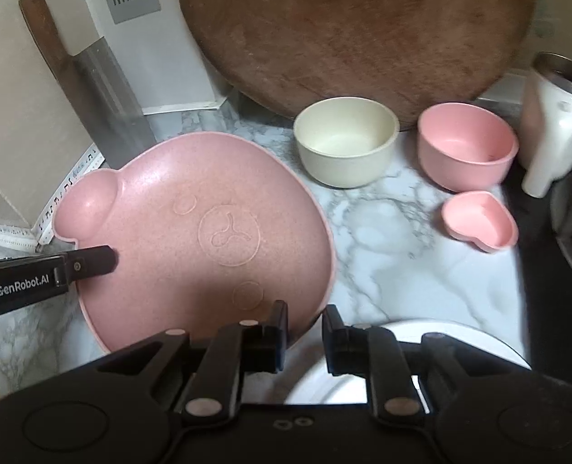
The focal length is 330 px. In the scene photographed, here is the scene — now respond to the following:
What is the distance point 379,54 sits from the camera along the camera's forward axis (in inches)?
12.64

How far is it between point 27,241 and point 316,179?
1.183 ft

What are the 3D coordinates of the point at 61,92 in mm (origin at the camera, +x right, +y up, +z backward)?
(-275, 168, -318)

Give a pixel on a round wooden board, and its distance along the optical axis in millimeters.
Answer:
(352, 14), 287 millimeters

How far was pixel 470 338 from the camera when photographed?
0.684 ft

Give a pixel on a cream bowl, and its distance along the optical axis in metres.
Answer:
(345, 141), 0.402 metres

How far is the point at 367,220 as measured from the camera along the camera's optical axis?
331 millimetres

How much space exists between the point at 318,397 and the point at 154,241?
15.2cm

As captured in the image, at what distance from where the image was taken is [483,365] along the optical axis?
0.221ft

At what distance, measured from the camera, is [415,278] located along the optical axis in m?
0.28

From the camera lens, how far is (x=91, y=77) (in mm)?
339

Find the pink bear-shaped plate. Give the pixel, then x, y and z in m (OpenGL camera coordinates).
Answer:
(203, 240), at (-0.052, -0.006, -0.211)

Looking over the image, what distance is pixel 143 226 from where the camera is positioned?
219 millimetres

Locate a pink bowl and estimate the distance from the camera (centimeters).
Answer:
(466, 145), 35.9 centimeters

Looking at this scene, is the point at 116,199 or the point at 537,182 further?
the point at 537,182

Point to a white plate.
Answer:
[340, 381]

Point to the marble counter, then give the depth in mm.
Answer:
(402, 268), 292 mm

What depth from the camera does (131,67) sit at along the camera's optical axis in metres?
0.39

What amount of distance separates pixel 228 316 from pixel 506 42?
0.38 m

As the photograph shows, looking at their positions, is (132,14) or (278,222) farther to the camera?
(132,14)

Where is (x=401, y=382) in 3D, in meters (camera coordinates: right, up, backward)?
(0.025, -0.033, -0.065)

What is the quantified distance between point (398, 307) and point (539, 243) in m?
0.17

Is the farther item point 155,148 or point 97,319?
point 155,148
